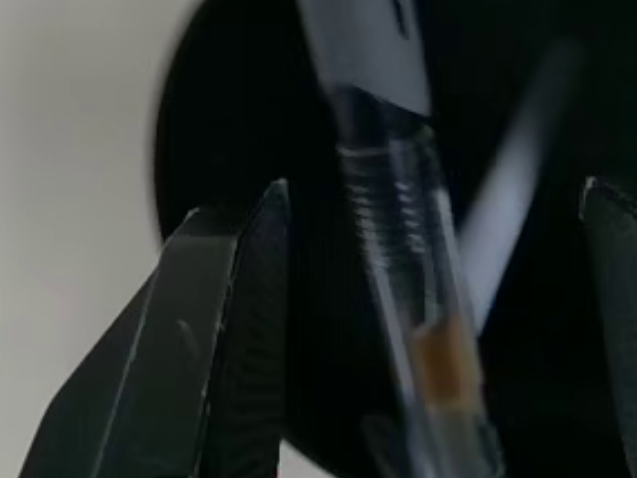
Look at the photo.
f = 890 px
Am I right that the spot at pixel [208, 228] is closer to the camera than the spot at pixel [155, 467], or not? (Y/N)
N
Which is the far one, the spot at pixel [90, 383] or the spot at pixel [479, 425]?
the spot at pixel [479, 425]
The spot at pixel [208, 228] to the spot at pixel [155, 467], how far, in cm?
about 3.4 centimeters
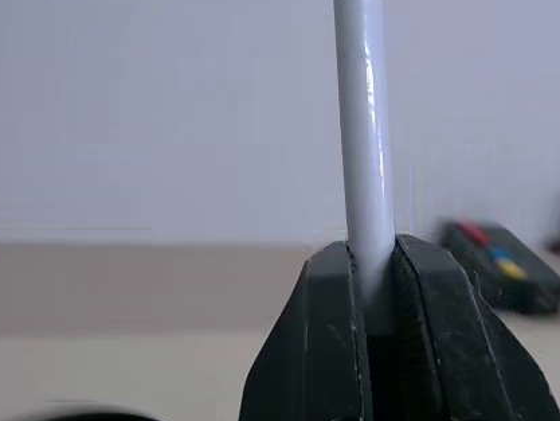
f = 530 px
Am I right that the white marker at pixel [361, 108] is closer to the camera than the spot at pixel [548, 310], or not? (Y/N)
Y
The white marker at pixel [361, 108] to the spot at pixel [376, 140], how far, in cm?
about 0.6 centimeters
